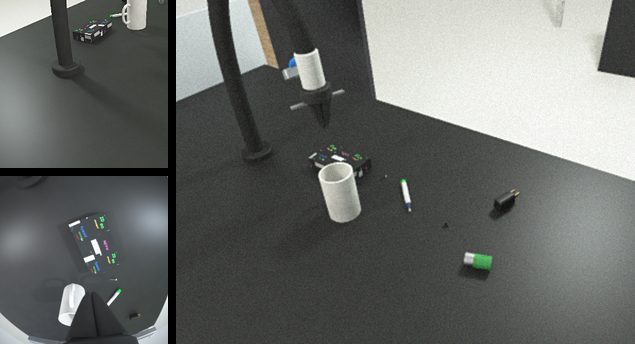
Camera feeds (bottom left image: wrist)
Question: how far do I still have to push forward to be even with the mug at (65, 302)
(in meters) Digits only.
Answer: 0.07

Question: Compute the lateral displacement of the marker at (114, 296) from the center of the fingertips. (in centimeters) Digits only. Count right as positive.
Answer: 11

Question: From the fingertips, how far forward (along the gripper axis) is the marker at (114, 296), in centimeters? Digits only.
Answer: 14

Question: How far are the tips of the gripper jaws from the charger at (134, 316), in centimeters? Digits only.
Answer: 44

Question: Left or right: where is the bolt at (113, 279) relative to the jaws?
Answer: right

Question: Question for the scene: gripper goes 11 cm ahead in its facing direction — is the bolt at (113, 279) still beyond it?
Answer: yes

